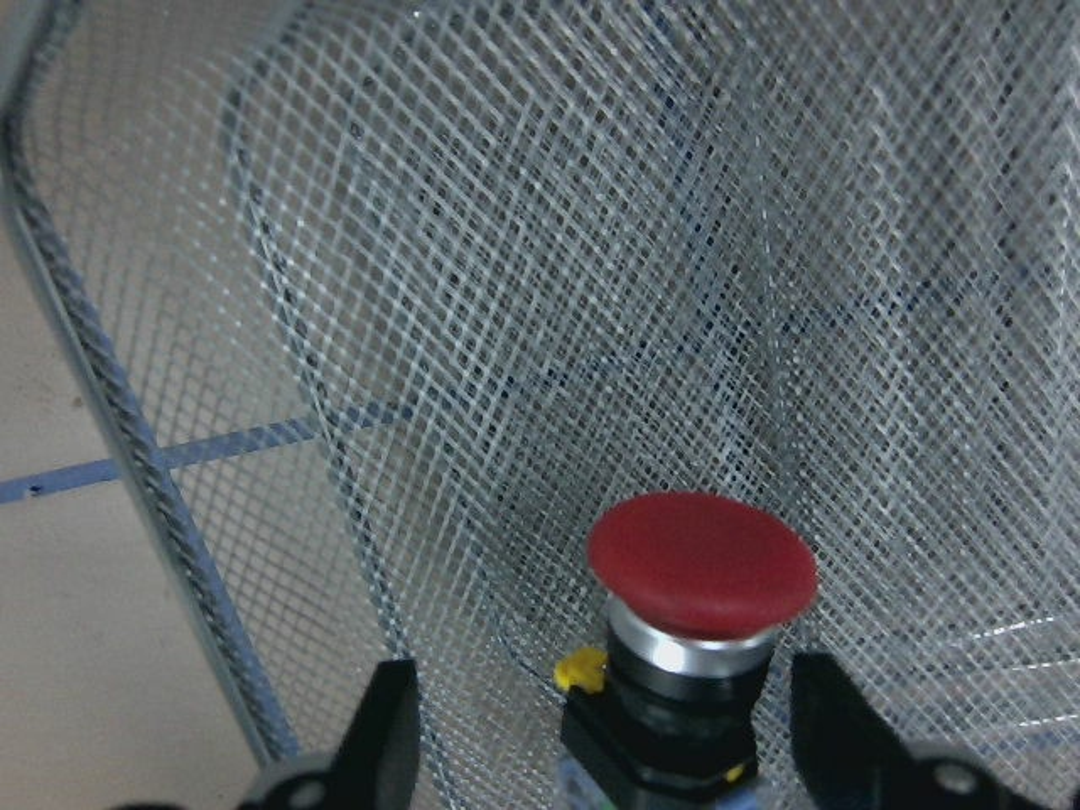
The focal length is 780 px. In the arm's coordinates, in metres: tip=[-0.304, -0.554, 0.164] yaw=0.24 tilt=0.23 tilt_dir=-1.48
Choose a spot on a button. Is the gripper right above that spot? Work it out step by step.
Button: at (702, 572)
Where the gripper would land: (595, 578)
Gap right in the picture ≈ 0.026 m
Gap up in the picture ≈ 0.005 m
Picture right, in the arm's axes = (cos(yaw), sin(yaw)) = (cos(0.24), sin(0.24)) = (0.971, 0.238)
Picture up, in the arm's axes = (-sin(yaw), cos(yaw)) = (-0.238, 0.971)
Move = gap right × picture right + gap up × picture up = 0.026 × (0.971, 0.238) + 0.005 × (-0.238, 0.971) = (0.024, 0.011) m
Goal = tip + move = (-0.304, -0.554) + (0.024, 0.011) = (-0.280, -0.543) m
Length of the move = √(0.024² + 0.011²) = 0.026 m
Lined up (within 0.02 m)? 0.026 ≥ 0.02, so no
